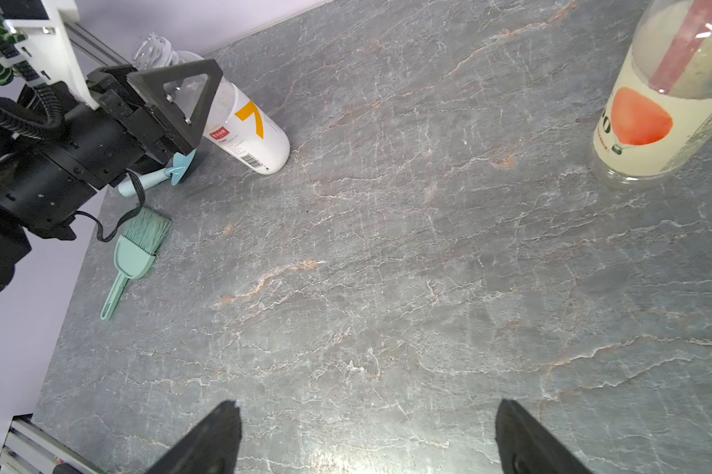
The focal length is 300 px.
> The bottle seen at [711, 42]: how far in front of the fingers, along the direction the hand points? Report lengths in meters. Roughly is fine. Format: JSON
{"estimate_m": 0.10}
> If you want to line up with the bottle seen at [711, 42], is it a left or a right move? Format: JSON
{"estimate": "right"}
